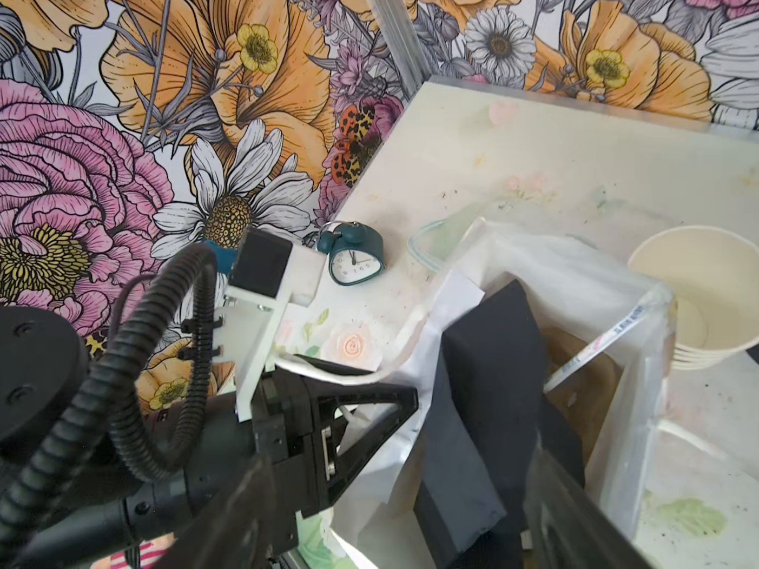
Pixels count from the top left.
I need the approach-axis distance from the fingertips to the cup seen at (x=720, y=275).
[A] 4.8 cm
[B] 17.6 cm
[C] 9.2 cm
B
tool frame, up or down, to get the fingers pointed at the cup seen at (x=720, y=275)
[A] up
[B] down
B
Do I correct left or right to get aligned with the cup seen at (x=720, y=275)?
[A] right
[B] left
A
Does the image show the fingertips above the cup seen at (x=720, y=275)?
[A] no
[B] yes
A
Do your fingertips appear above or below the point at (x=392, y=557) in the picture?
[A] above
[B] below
A
